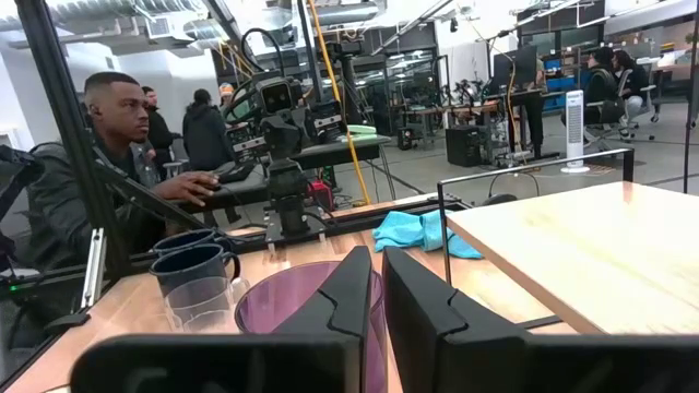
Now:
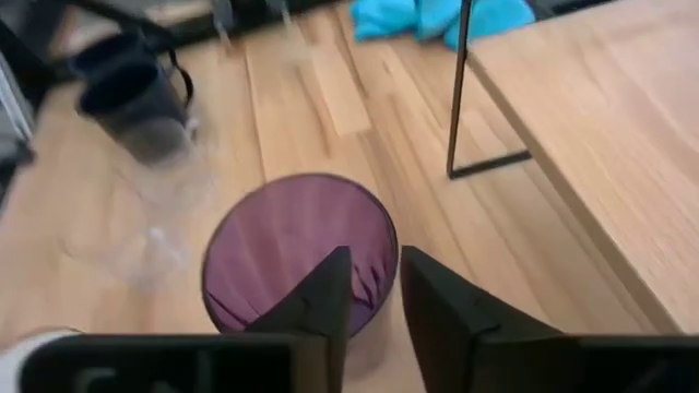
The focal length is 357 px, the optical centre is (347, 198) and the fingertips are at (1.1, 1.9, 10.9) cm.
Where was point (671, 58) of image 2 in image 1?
[584, 215]
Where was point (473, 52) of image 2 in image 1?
[449, 218]
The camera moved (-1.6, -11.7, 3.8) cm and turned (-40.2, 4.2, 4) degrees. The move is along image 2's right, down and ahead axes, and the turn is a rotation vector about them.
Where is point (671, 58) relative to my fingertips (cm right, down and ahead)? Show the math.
Same point in image 1: (584, 215)
Lens distortion: small
Corrected for the turn = (584, 215) rotated by (40.2, -4.2, -4) degrees = (595, -91)
Disparity in y = -91 - 58 = -149 px
Pixels from centre = -91 - 198 = -289 px
Depth = (focal length * move down - pixels from centre * move ahead) / disparity = (357 * (-11.7) - (-289) * 3.8) / (-149) = (-4176.9 - (-1098.2)) / (-149) = -3078.7 / (-149) = 20.7 cm
Right of the camera ~ 19.0 cm
Down from the camera ~ -8.3 cm
Offset = (right, down, depth) - fingertips = (19.0, -8.3, 20.7) - (1.1, 1.9, 10.9) = (17.9, -10.2, 9.8) cm
Between the fingers? no
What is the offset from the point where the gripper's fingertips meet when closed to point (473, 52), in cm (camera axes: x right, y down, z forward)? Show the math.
Same point in image 1: (449, 218)
Lens distortion: small
Corrected for the turn = (449, 218) rotated by (40.2, -4.2, -4) degrees = (433, -77)
Disparity in y = -77 - 52 = -129 px
Pixels from centre = -77 - 198 = -275 px
Depth = (focal length * move down - pixels from centre * move ahead) / disparity = (357 * (-11.7) - (-275) * 3.8) / (-129) = (-4176.9 - (-1045)) / (-129) = -3131.9 / (-129) = 24.3 cm
Right of the camera = (x - centre x) * depth / focal length = (473 - 347) * 24.3 / 357 = 8.6 cm
Down from the camera = (y - centre y) * depth / focal length = (52 - 198) * 24.3 / 357 = -9.9 cm
Offset = (right, down, depth) - fingertips = (8.6, -9.9, 24.3) - (1.1, 1.9, 10.9) = (7.5, -11.8, 13.4) cm
Between the fingers? no
